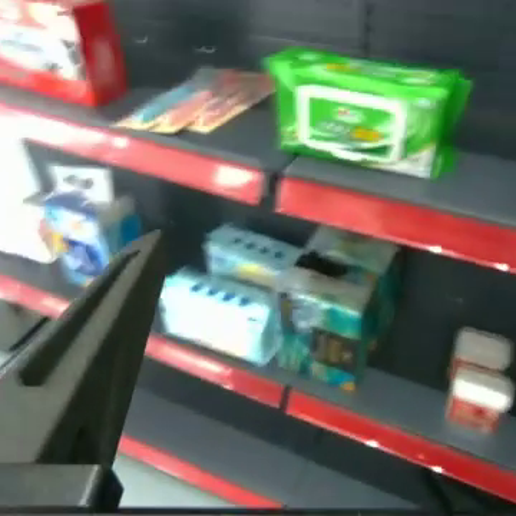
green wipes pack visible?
yes
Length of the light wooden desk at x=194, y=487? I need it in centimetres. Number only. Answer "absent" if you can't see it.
absent
